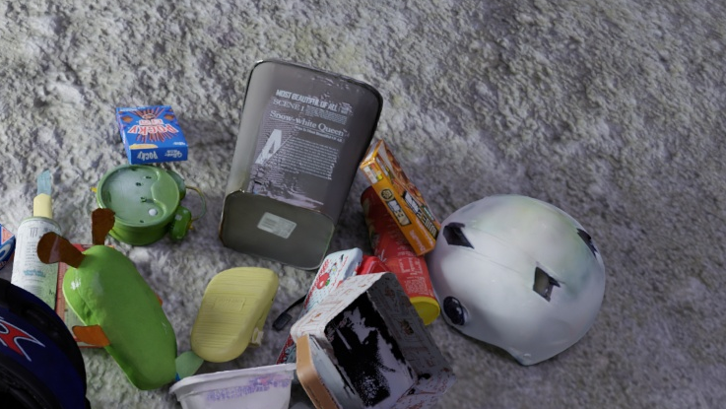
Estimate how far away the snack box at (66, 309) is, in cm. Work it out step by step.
Opposite edges: (73, 243), (93, 348)
Real size parallel to the image plane ≈ 14.2 cm
Size in the image = √((93 − 73)² + (348 − 243)²) = 107 px
Focal length ≈ 900 px
Distance from the camera = focal length × real size ÷ size in the image = 900 × 14.2 ÷ 107 = 119.4 cm
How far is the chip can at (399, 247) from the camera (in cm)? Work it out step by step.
Opposite edges: (360, 200), (440, 310)
Real size parallel to the image plane ≈ 19.3 cm
Size in the image = √((440 − 360)² + (310 − 200)²) = 136 px
Distance from the camera = focal length × real size ÷ size in the image = 900 × 19.3 ÷ 136 = 127.7 cm
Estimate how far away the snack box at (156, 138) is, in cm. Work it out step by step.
Opposite edges: (120, 134), (184, 135)
Real size parallel to the image plane ≈ 9.5 cm
Size in the image = √((184 − 120)² + (135 − 134)²) = 64 px
Distance from the camera = focal length × real size ÷ size in the image = 900 × 9.5 ÷ 64 = 133.6 cm
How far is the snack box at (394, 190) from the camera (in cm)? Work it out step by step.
Opposite edges: (369, 151), (434, 246)
Real size parallel to the image plane ≈ 15.8 cm
Size in the image = √((434 − 369)² + (246 − 151)²) = 115 px
Distance from the camera = focal length × real size ÷ size in the image = 900 × 15.8 ÷ 115 = 123.7 cm
